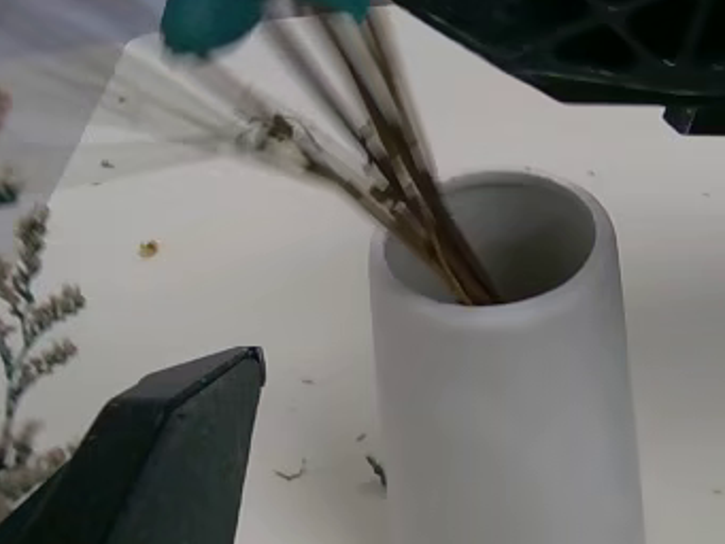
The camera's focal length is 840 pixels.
Q1. At what distance from the camera does the cylinder vase at (509, 419) appear (meters)?
A1. The range from the camera to the cylinder vase at (509, 419) is 0.185 meters.

Q2. How far is it from point (398, 294) over to the cylinder vase at (509, 419) (meters)?
A2. The 3D distance between point (398, 294) and the cylinder vase at (509, 419) comes to 0.037 meters.

Q3. How far away does point (589, 58) sit from the point where this was shot (meters)?
A3. The distance from the camera to point (589, 58) is 0.101 meters.

